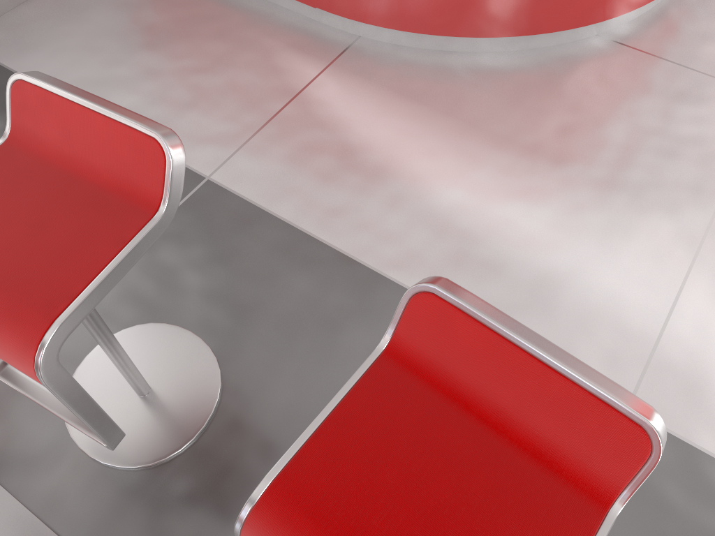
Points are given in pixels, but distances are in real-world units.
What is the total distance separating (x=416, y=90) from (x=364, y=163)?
17.1 inches

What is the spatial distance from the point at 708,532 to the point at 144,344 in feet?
5.05

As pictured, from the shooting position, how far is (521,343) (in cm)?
83

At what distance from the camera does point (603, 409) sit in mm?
794

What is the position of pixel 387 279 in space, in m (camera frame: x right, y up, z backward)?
(0.09, -0.04, -1.90)

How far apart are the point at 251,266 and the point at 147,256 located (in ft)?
1.10

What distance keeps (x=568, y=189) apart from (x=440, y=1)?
856mm

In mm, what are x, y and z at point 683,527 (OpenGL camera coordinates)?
(789, -630, -1500)

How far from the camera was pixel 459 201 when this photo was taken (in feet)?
6.81

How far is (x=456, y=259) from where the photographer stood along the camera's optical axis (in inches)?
76.5

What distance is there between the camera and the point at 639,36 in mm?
2570

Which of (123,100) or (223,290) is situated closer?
(223,290)

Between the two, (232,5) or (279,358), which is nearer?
(279,358)

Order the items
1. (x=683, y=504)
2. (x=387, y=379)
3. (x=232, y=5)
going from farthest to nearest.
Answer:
(x=232, y=5) → (x=683, y=504) → (x=387, y=379)

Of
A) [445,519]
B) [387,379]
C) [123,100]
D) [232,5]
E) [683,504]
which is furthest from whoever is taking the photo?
[232,5]

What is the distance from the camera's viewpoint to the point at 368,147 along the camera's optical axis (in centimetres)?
222

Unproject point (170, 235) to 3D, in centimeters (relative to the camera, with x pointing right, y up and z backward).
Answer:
(-60, 10, -200)

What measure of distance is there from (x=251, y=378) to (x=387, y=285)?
0.49m

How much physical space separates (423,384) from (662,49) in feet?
7.35

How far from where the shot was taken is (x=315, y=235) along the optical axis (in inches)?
78.7

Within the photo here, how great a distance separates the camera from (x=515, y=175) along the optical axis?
2.14 meters

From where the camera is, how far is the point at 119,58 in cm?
250

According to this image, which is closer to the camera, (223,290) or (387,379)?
(387,379)
